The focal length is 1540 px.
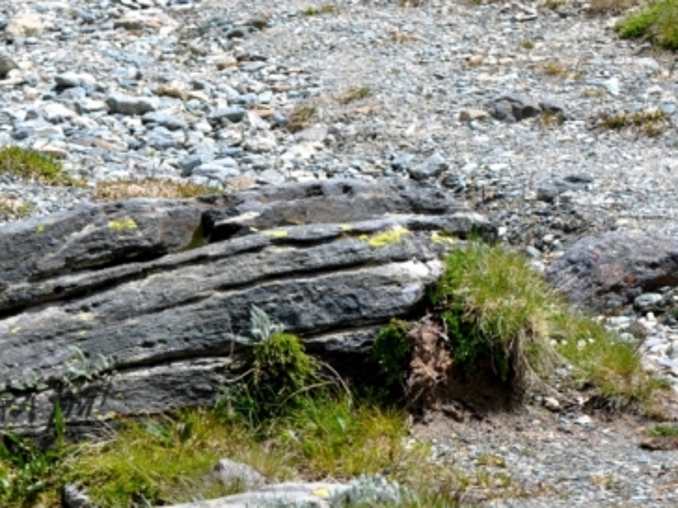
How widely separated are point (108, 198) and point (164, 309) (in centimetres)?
541

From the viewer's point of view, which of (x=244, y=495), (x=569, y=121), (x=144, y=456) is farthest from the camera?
(x=569, y=121)

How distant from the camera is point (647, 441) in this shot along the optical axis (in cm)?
1071

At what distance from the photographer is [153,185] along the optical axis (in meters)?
16.5

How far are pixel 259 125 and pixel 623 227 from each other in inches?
211

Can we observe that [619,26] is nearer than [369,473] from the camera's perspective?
No

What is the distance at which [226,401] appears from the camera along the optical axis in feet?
34.3

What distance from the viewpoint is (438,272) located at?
11119 millimetres

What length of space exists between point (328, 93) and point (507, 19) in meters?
3.25

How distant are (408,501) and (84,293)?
3.77 m

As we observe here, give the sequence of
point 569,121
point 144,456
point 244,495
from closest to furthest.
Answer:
1. point 244,495
2. point 144,456
3. point 569,121

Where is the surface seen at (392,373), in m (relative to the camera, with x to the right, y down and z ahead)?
(0.37, 0.83, 10.76)

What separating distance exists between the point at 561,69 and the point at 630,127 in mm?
1900

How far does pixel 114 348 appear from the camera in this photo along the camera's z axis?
10525 mm

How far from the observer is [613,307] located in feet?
45.0

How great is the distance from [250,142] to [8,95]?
3.48m

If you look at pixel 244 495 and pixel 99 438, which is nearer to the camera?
pixel 244 495

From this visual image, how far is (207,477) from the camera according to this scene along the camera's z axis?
938 centimetres

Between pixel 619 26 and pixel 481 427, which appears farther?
pixel 619 26

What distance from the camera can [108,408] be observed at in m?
10.3

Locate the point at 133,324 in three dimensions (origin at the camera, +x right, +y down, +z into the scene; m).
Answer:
(-1.43, 0.49, 10.65)

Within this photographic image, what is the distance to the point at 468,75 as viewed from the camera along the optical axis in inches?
780

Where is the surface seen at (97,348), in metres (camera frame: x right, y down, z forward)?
(-1.66, 0.65, 10.51)
